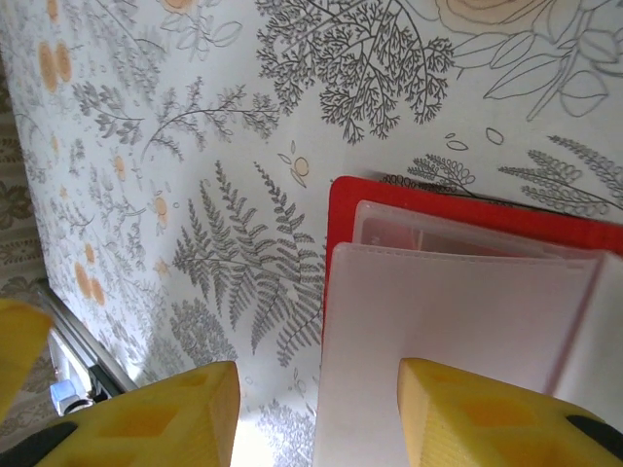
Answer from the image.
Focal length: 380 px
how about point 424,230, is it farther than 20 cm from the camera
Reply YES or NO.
NO
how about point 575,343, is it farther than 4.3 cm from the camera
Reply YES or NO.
YES
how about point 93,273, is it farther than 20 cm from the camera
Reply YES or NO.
YES
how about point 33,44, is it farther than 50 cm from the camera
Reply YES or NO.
NO
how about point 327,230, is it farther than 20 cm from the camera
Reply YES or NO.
NO
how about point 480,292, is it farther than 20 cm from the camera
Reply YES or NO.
NO
